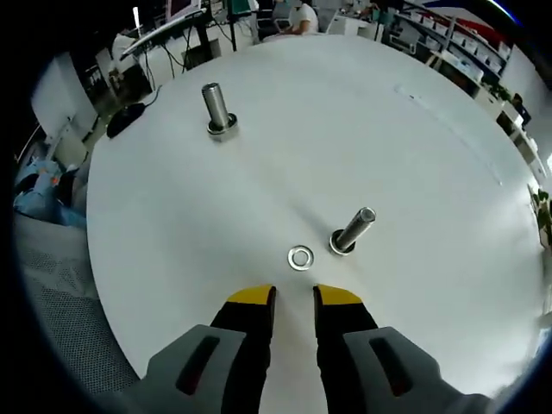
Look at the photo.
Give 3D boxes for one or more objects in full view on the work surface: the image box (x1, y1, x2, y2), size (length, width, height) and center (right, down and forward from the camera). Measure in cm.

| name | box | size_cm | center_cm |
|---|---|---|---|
| silver metal bolt | [329, 207, 376, 255] | [1.8, 1.4, 6.1] | [4.4, 1.7, 10.6] |

